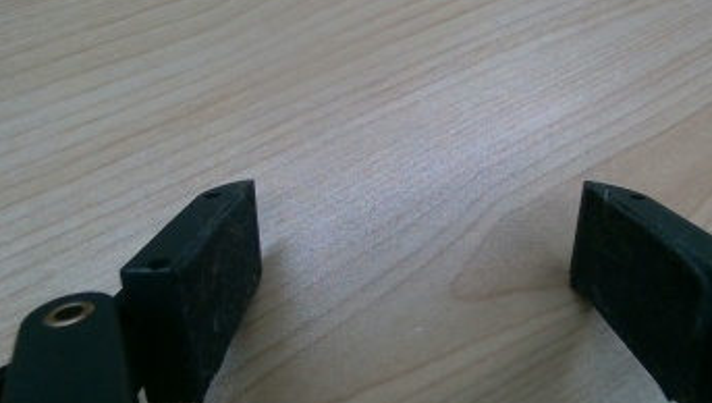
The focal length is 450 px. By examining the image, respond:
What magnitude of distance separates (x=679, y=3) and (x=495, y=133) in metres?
0.088

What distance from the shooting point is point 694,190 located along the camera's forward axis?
0.371 feet

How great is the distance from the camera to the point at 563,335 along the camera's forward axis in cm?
9.8

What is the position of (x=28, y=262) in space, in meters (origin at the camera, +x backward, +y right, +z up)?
(-0.109, -0.078, -0.014)

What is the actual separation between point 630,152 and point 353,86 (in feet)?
0.258

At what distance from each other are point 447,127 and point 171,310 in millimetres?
86

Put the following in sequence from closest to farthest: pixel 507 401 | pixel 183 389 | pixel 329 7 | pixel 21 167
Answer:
pixel 183 389, pixel 507 401, pixel 21 167, pixel 329 7

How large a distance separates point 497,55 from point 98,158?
11.8cm

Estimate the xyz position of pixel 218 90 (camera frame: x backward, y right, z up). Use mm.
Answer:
(-131, -40, 33)

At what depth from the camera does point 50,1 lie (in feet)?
0.491

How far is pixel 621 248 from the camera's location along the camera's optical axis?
2.99 inches

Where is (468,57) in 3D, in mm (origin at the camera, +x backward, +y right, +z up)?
(-135, 34, 44)

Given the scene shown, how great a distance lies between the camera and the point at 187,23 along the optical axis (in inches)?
5.65

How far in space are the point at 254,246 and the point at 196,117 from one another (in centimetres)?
5.3

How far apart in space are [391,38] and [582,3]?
0.218 ft

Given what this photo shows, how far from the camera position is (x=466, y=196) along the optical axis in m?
0.114

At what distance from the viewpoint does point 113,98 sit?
0.131 m

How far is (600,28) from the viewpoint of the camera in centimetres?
13.9

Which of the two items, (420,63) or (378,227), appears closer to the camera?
(378,227)

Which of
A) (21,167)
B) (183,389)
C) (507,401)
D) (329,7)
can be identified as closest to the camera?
(183,389)

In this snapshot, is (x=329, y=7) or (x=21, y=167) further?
(x=329, y=7)

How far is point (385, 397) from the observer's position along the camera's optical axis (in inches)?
3.70

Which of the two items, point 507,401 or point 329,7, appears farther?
point 329,7
